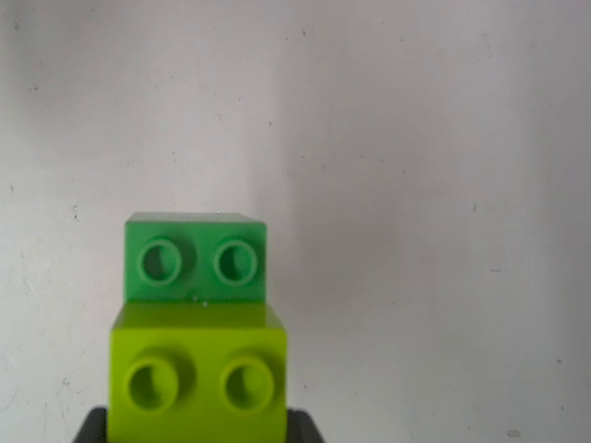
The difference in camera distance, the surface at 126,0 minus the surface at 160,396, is 5.2 inches.
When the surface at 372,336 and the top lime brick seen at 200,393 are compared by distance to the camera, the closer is the top lime brick seen at 200,393.
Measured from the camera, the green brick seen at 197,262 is 3.7 inches away.
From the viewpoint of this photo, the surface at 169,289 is 3.7 inches away.
